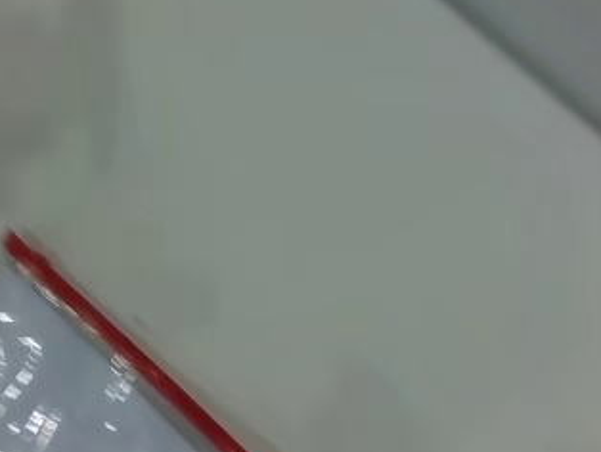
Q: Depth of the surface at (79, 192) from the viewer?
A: 67.5 centimetres.
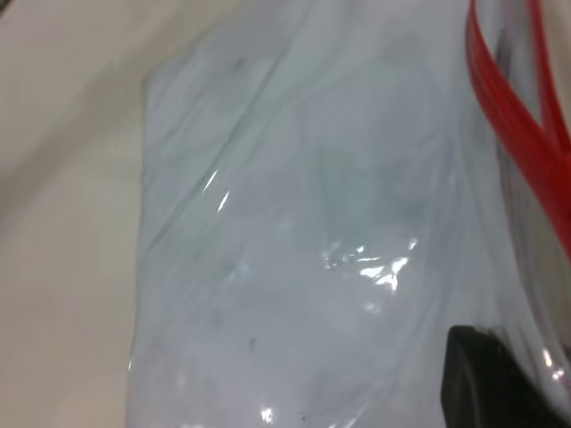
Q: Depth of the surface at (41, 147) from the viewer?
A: 42.2 centimetres.
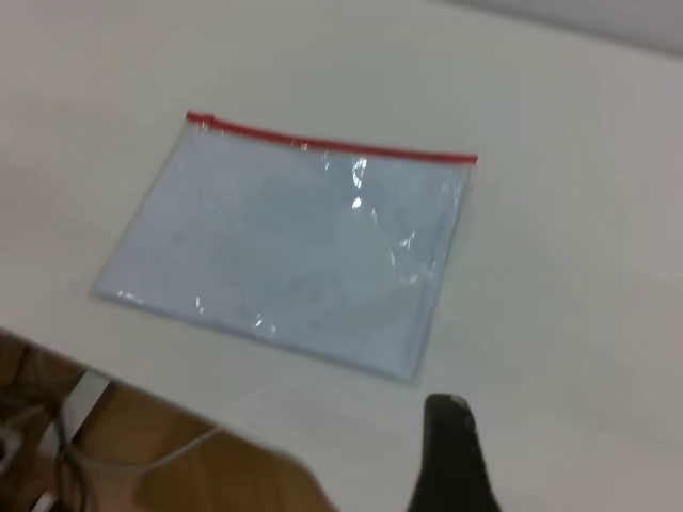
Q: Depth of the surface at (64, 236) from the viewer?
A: 66.2 centimetres.
